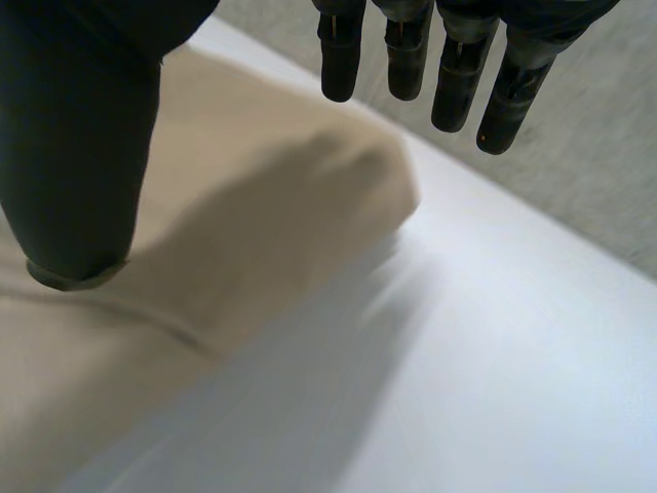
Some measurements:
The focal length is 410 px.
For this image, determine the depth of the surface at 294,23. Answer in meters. 0.614m.
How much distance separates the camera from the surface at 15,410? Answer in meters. 0.126m.
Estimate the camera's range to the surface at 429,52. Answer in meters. 0.531m.
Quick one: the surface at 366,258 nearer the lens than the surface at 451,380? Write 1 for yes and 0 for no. 0
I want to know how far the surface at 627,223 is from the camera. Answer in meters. 0.478m.
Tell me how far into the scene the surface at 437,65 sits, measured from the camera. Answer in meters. 0.530m.
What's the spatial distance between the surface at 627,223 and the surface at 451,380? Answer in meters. 0.413m.
